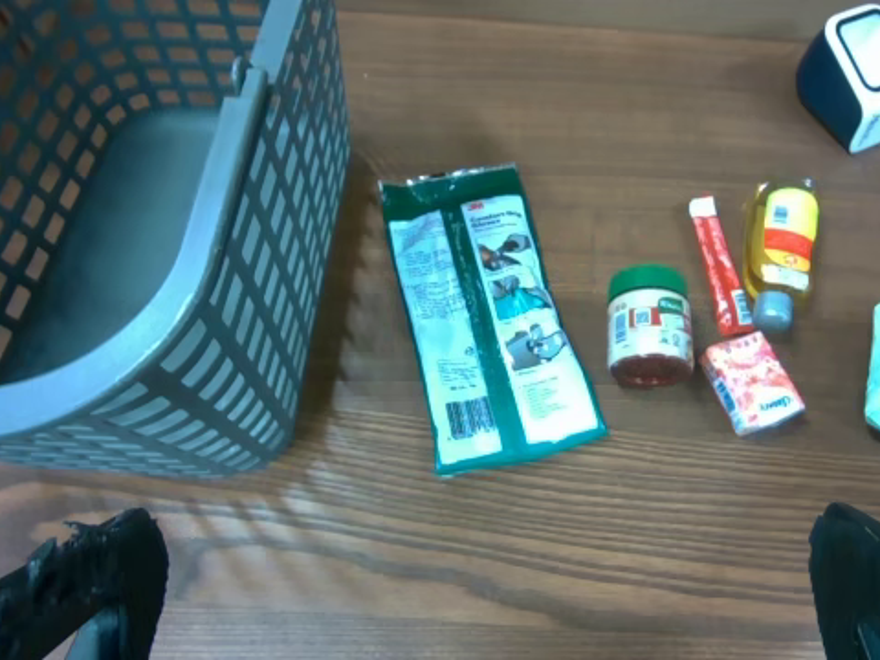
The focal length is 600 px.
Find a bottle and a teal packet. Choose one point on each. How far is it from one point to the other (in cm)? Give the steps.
Bottle: pixel (783, 213), depth ≈ 53.9 cm
Teal packet: pixel (506, 384), depth ≈ 48.7 cm
Gap in the image plane ≈ 29.4 cm
Depth gap = 53.9 − 48.7 = 5.2 cm
Straight-line distance = √(gap in the image plane² + depth gap²) = √(29.4² + 5.2²) = 29.9 cm
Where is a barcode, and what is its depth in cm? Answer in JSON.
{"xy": [470, 413], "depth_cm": 47.5}
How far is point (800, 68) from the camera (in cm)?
64.7
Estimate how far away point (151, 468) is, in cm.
39.0
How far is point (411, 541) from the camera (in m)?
0.446
